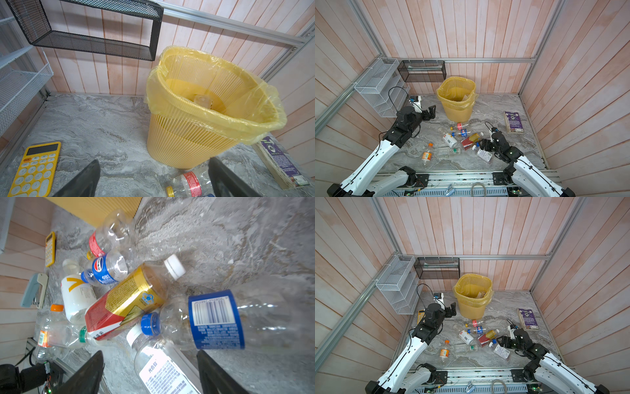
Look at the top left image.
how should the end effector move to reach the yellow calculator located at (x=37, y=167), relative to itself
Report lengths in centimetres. Left 32.9 centimetres / down 20.7 centimetres / forward 14.4 centimetres.
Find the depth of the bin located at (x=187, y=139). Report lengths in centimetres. 24.3 centimetres.
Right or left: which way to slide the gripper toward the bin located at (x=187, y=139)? Right.
